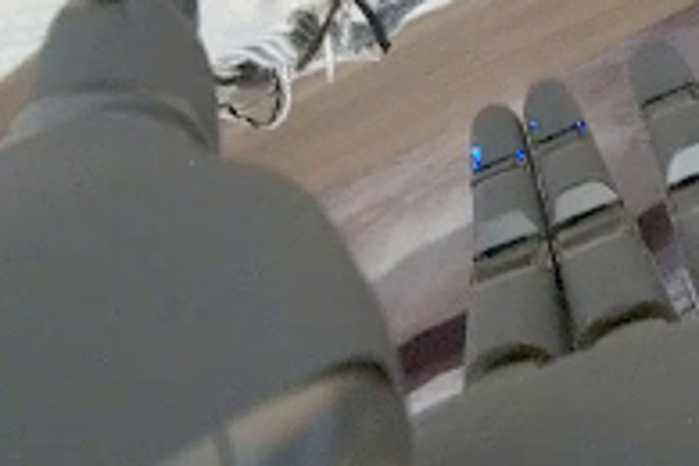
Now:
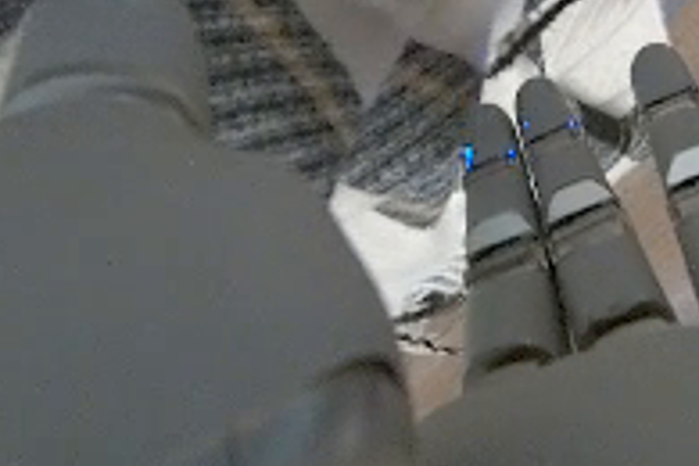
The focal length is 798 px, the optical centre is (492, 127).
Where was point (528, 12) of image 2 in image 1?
out of view
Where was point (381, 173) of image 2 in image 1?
out of view
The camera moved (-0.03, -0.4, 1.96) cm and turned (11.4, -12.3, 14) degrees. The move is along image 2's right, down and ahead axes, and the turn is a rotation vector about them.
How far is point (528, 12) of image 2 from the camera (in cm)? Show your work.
Same point in image 1: out of view, so can't triangulate
Estimated depth ~ 24.8 cm
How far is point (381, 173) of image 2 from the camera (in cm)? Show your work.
Same point in image 1: out of view, so can't triangulate
Estimated depth ~ 20.3 cm
